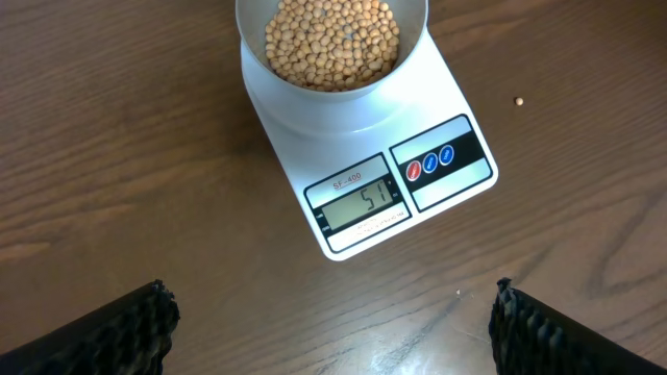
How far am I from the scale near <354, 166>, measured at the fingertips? 172 millimetres.
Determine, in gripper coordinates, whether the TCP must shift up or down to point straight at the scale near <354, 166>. Down.
